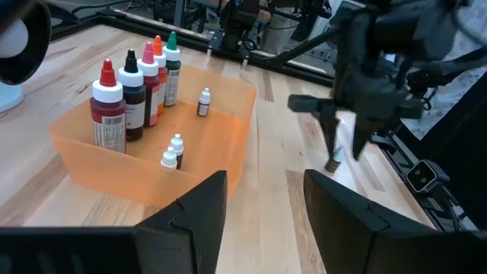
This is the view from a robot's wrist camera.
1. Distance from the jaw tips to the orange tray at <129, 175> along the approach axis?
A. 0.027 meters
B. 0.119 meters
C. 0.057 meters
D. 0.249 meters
B.
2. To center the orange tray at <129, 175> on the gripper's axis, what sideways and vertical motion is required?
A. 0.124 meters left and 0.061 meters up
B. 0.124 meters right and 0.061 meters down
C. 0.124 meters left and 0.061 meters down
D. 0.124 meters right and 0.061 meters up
C.
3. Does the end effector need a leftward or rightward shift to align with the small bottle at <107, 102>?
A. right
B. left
B.
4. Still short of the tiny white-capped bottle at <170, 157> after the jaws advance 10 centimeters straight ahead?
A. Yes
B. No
A.
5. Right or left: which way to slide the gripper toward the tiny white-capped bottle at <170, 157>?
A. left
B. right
A.
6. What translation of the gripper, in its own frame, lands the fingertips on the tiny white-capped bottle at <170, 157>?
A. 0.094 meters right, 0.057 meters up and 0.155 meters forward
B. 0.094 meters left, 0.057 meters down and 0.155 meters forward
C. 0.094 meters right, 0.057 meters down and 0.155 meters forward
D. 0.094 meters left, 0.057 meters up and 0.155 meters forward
B.
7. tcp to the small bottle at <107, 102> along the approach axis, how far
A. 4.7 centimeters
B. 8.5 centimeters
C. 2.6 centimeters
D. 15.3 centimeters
D.
